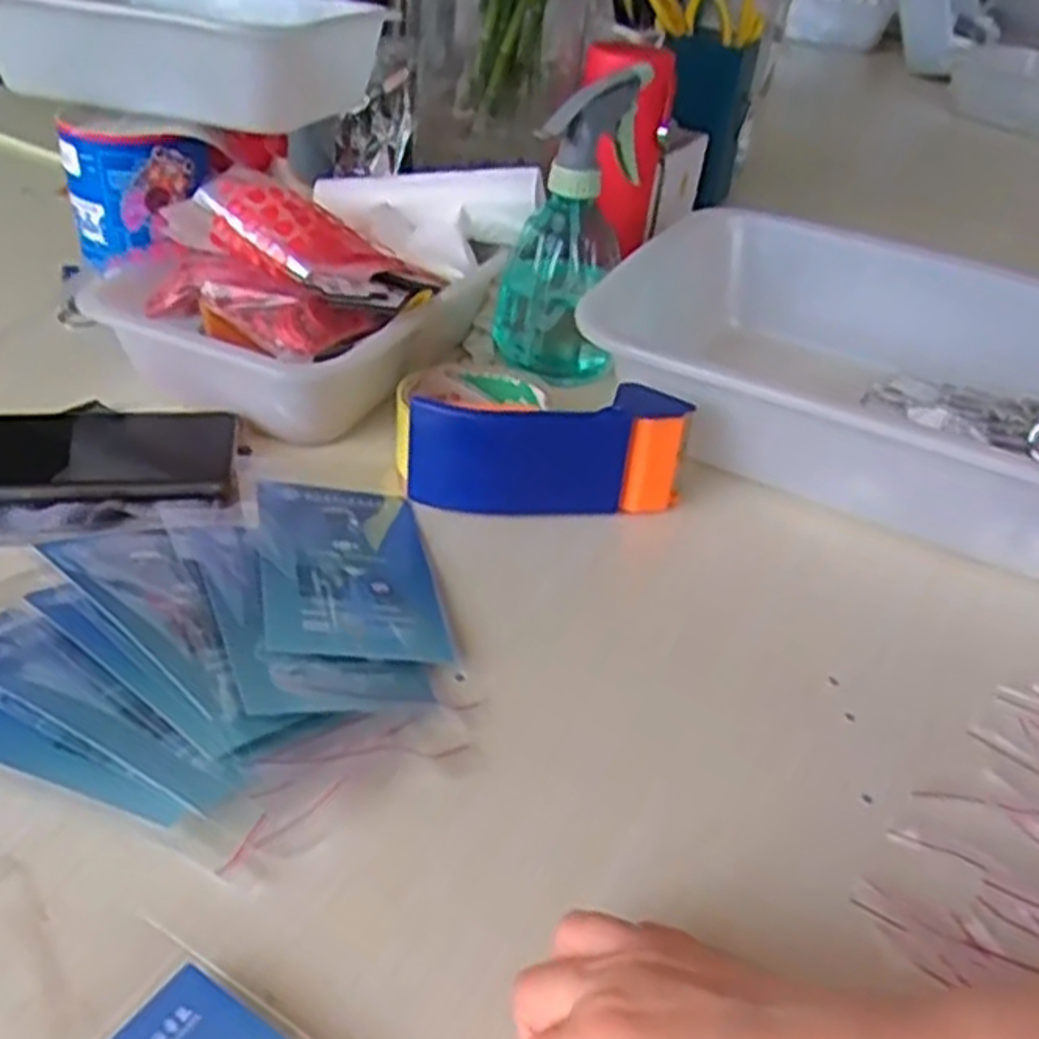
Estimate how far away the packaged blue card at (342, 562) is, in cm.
46.3
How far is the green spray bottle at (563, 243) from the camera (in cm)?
61.2
